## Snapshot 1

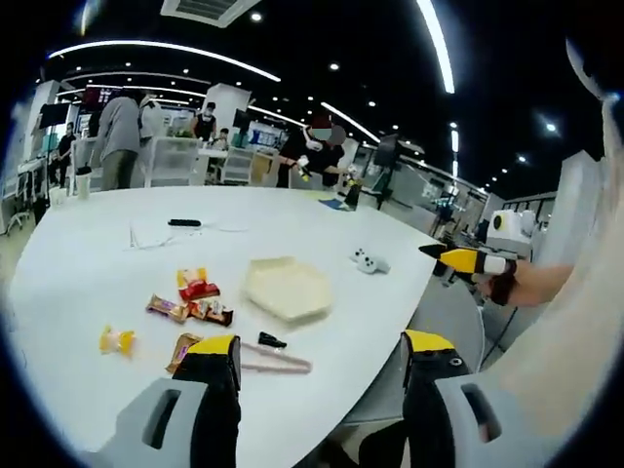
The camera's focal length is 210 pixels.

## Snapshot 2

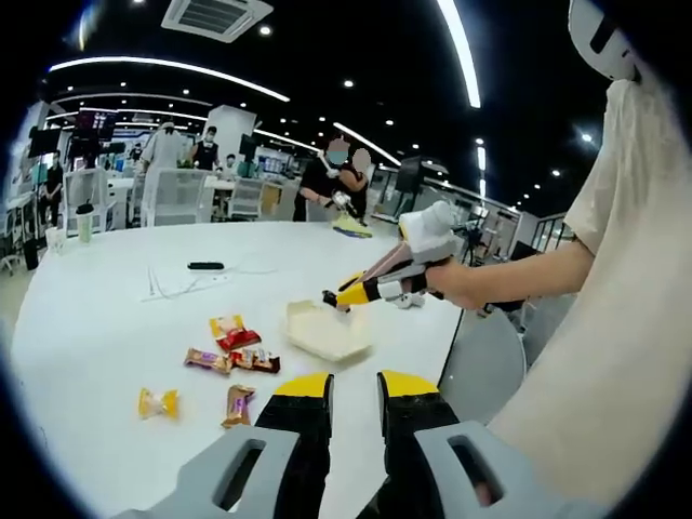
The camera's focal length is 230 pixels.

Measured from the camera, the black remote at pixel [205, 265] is 23.1 inches away.
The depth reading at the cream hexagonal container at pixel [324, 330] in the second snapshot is 19.7 inches.
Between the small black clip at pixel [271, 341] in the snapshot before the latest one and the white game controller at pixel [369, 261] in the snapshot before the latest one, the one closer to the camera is the small black clip.
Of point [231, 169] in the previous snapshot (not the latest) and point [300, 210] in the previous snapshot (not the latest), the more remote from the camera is point [231, 169] in the previous snapshot (not the latest).
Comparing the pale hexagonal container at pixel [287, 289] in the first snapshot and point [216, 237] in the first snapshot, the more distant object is point [216, 237] in the first snapshot.
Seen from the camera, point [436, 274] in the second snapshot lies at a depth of 11.4 inches.
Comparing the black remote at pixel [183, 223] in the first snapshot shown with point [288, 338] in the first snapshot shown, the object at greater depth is the black remote at pixel [183, 223] in the first snapshot shown.
